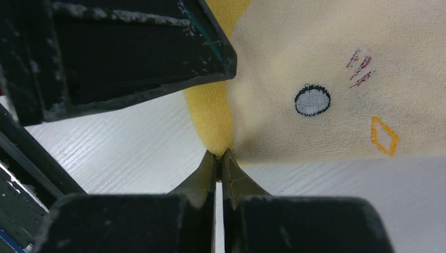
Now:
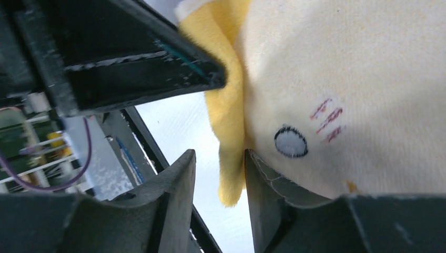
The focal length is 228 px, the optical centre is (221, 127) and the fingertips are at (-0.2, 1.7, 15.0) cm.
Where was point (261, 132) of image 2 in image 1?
[274, 99]
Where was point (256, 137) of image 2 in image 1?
[268, 106]
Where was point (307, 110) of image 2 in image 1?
[342, 62]
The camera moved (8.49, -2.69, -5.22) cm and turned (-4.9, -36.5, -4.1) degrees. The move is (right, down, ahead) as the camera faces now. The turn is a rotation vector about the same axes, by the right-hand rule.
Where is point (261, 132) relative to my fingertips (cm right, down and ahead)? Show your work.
In image 1: (274, 99)
Lens distortion: small
With the camera's turn undone = (274, 99) rotated by (4.9, 36.5, 4.1) degrees = (497, 72)
Shift in x = 497 - 261 = 236 px
Pixels from centre = 497 - 221 = 276 px
Depth = (focal length * move right - pixels from centre * move ahead) / shift = (228 * 8.49 - 276 * (-5.22)) / 236 = (1935.72 - (-1440.72)) / 236 = 3376.44 / 236 = 14.3 cm
Right of the camera = (x - centre x) * depth / focal length = (261 - 221) * 14.3 / 228 = 2.5 cm
Down from the camera = (y - centre y) * depth / focal length = (132 - 127) * 14.3 / 228 = 0.3 cm
From the fingertips = (right, down, depth) - fingertips = (2.5, 0.3, 14.3) - (-0.2, 1.7, 15.0) = (2.7, -1.4, -0.7) cm
Between the fingers? maybe
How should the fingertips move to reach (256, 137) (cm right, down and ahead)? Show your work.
In image 1: (268, 106)
Lens distortion: small
With the camera's turn undone = (268, 106) rotated by (4.9, 36.5, 4.1) degrees = (482, 83)
Shift in x = 482 - 256 = 226 px
Pixels from centre = 482 - 221 = 261 px
Depth = (focal length * move right - pixels from centre * move ahead) / shift = (228 * 8.49 - 261 * (-5.22)) / 226 = (1935.72 - (-1362.42)) / 226 = 3298.14 / 226 = 14.6 cm
Right of the camera = (x - centre x) * depth / focal length = (256 - 221) * 14.6 / 228 = 2.2 cm
Down from the camera = (y - centre y) * depth / focal length = (137 - 127) * 14.6 / 228 = 0.6 cm
From the fingertips = (right, down, depth) - fingertips = (2.2, 0.6, 14.6) - (-0.2, 1.7, 15.0) = (2.4, -1.1, -0.4) cm
Between the fingers? maybe
